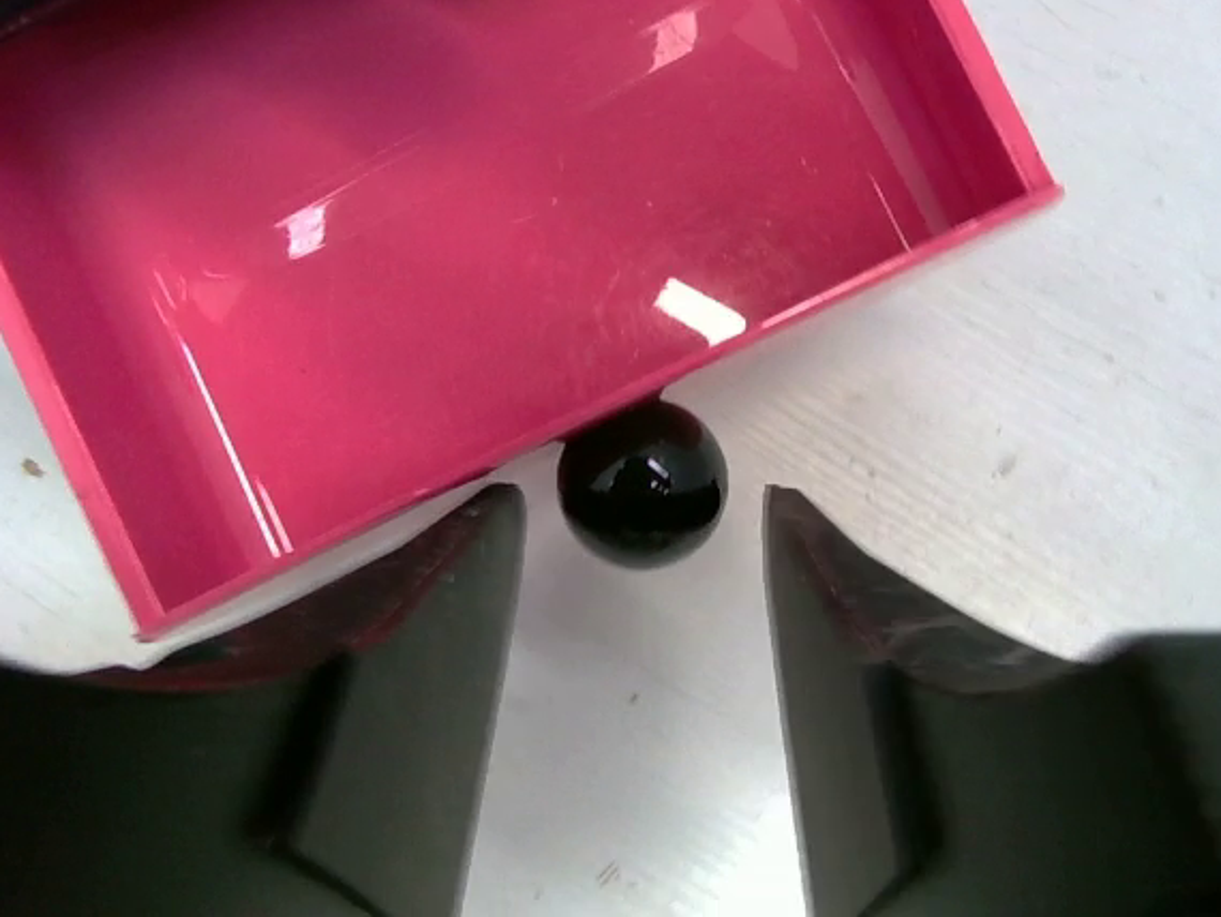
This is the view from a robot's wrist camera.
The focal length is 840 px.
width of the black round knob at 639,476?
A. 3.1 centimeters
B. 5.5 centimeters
A. 3.1 centimeters
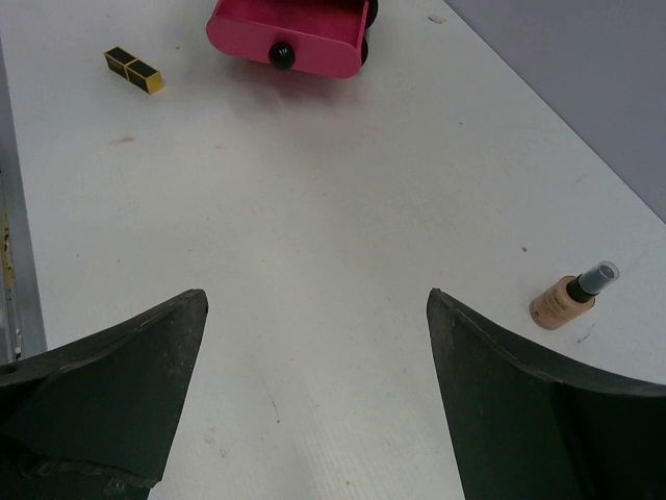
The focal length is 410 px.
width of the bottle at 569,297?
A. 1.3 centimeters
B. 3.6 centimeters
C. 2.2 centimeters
B. 3.6 centimeters
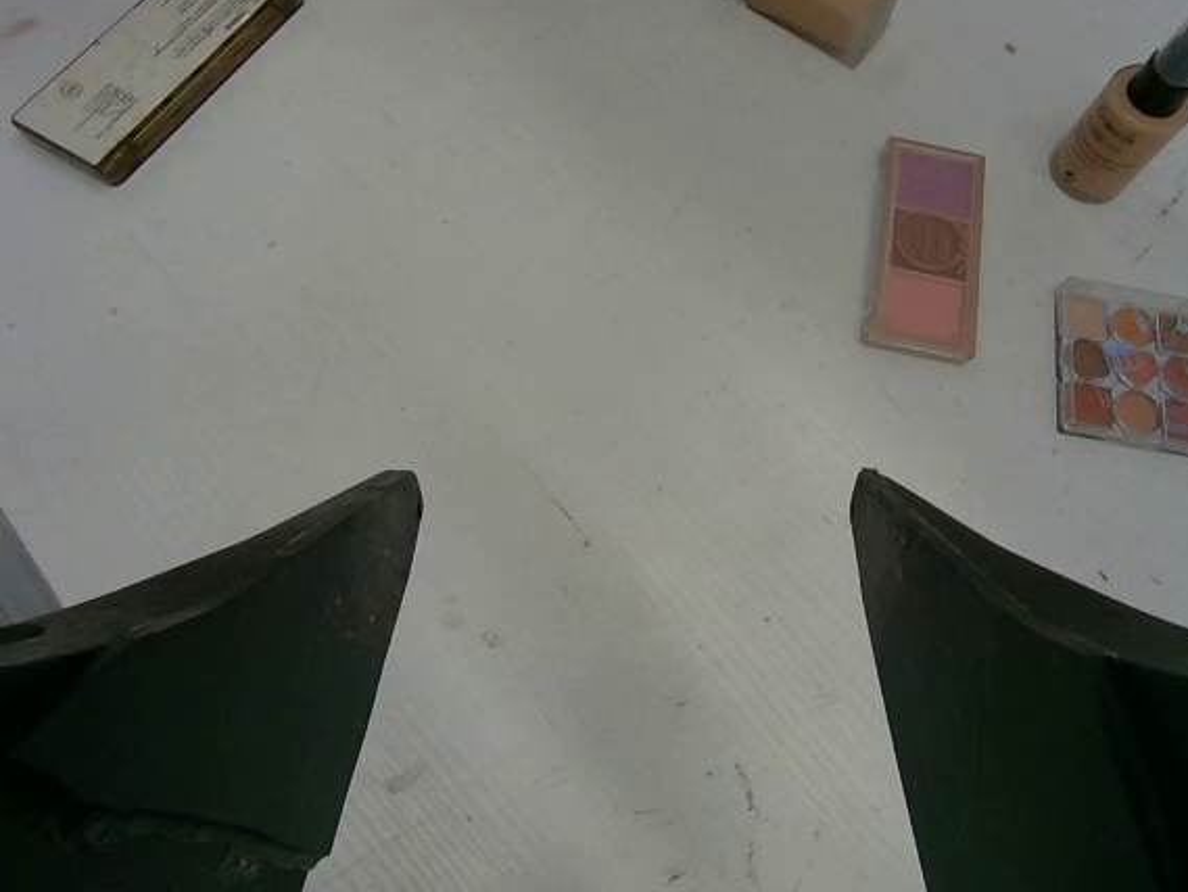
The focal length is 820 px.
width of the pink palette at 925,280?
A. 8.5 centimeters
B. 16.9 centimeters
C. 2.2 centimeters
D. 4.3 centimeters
D. 4.3 centimeters
